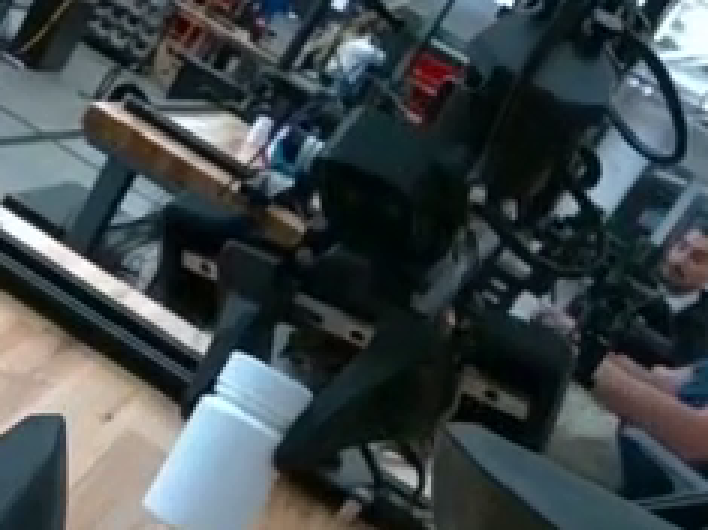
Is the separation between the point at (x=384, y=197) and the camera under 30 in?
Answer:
Yep.
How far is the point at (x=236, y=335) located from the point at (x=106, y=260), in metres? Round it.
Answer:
1.70 m.
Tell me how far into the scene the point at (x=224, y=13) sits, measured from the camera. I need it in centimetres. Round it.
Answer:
498 cm.
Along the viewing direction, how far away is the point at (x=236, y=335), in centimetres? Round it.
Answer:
41 cm.
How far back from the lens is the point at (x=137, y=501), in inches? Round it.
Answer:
24 in.
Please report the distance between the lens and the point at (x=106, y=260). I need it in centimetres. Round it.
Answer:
203 cm.
